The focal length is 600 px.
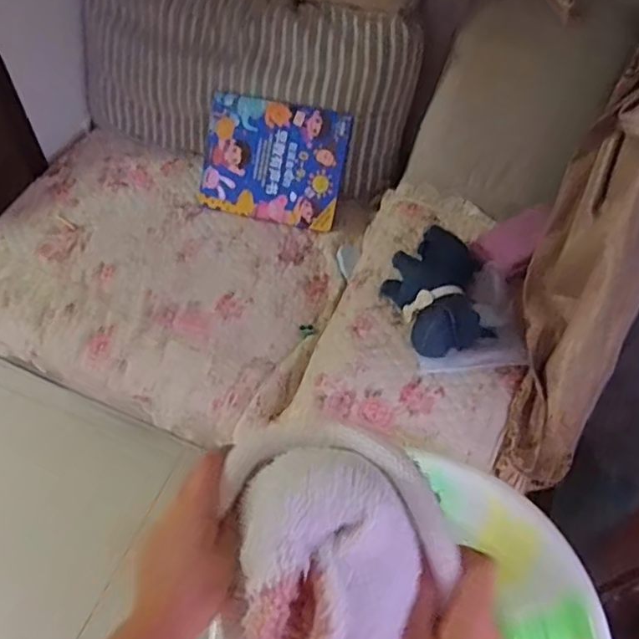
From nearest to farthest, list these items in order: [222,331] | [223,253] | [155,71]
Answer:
[222,331], [223,253], [155,71]

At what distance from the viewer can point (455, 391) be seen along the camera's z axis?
0.953 m

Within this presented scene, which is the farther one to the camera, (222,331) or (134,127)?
(134,127)

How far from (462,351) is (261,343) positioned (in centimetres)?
35.7

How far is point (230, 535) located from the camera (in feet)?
1.356

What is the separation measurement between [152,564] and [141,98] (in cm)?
121.7

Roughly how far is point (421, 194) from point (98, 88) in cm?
81.5

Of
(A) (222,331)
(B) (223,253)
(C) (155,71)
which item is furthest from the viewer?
(C) (155,71)

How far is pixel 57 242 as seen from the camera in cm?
120.7

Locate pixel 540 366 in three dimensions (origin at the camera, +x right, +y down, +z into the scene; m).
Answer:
(0.344, 0.074, 0.931)

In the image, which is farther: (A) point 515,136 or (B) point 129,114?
(B) point 129,114

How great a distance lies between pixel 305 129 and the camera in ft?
4.033

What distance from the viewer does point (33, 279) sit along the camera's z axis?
1.162m

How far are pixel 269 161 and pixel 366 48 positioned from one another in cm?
28.9

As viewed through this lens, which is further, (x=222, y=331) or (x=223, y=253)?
(x=223, y=253)

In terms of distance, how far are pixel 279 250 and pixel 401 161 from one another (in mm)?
367

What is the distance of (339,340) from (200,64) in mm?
719

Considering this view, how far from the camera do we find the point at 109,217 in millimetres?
1261

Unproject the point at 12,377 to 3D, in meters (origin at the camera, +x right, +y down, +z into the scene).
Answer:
(-0.661, 0.125, 1.271)

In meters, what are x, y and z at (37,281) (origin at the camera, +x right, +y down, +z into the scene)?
(-0.553, -0.075, 1.160)

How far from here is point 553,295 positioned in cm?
99.5

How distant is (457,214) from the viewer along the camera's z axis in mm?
1167

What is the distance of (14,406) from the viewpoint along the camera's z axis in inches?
52.13
